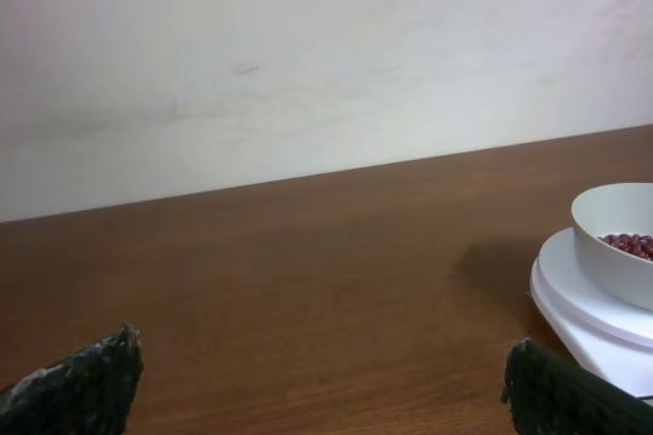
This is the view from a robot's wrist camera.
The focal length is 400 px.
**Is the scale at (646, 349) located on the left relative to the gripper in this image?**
Nope

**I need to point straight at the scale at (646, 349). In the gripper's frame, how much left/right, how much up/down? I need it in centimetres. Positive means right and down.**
[20.8, 11.7]

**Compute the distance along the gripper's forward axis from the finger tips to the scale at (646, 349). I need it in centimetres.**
12.2

